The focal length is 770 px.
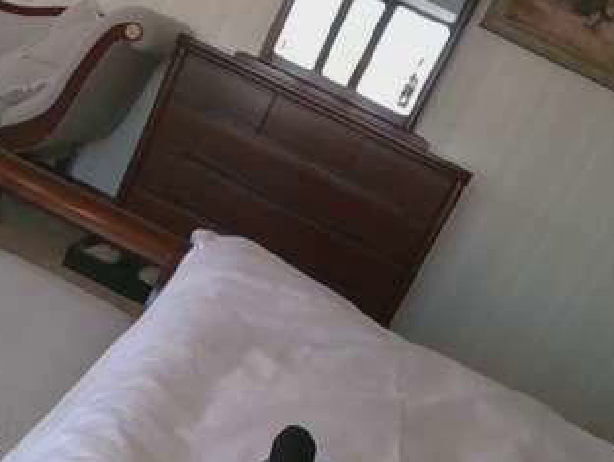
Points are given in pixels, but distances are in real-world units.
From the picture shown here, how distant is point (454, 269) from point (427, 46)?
3.041 feet

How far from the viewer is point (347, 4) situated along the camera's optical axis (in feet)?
10.516

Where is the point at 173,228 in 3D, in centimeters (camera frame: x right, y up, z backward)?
(-51.5, 0.9, -294.2)

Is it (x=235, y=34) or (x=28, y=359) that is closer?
(x=28, y=359)

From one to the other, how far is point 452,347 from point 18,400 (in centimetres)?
270.7

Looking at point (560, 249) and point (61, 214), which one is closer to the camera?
point (61, 214)

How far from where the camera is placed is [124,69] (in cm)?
281.2

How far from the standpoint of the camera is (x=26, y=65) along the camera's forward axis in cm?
283.2

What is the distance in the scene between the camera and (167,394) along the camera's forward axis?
78.9 centimetres

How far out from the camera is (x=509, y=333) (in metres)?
3.407

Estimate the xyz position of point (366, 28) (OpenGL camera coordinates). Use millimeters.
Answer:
(231, 805, -3219)

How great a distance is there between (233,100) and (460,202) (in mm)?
1091

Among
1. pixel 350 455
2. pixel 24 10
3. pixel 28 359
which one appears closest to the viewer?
pixel 350 455

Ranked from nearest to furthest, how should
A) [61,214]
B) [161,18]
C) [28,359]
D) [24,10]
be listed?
[28,359] → [61,214] → [161,18] → [24,10]

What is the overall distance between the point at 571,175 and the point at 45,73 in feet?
6.903

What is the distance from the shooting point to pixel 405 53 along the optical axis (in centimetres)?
322.5

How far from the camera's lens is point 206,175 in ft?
9.478

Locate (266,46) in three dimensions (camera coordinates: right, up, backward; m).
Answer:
(-0.169, 0.744, -3.216)

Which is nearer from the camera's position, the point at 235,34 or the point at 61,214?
the point at 61,214

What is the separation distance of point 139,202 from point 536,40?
66.28 inches

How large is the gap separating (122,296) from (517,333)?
68.19 inches

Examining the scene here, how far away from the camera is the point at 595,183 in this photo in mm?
3285

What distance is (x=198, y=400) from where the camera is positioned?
31.50 inches
